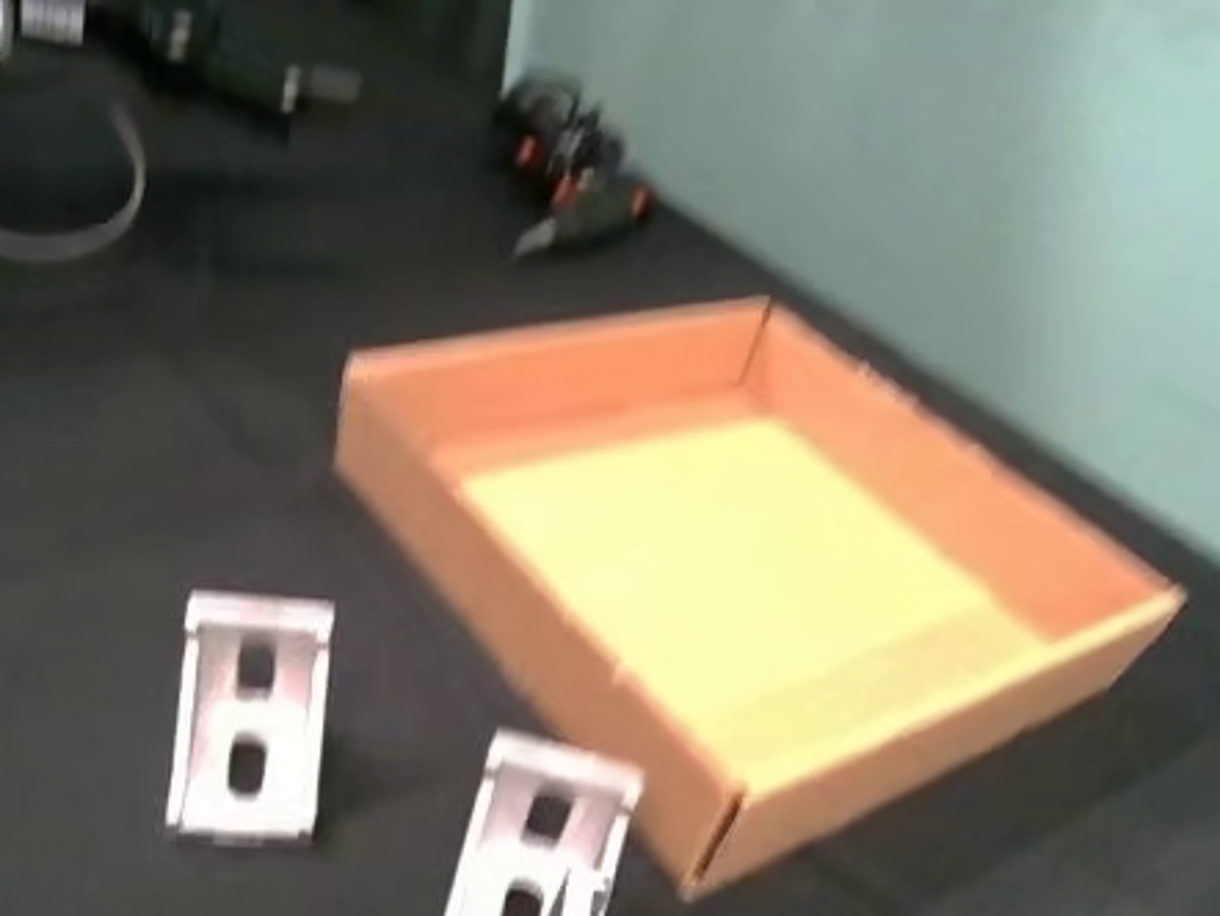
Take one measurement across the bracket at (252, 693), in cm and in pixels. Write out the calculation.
True span ≈ 6.0 cm
Opposite edges: (238, 844), (262, 596)
Span in pixels = √((262 − 238)² + (844 − 596)²) = 249 px
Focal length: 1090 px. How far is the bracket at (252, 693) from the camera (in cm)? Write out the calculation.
Distance from the camera = focal length × true span ÷ span in pixels = 1090 × 6.0 ÷ 249 = 26.3 cm
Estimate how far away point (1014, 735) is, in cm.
34.5
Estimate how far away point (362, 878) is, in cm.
26.2
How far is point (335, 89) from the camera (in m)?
0.407
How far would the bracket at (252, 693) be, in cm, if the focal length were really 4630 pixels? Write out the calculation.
Distance from the camera = focal length × true span ÷ span in pixels = 4630 × 6.0 ÷ 249 = 111.6 cm
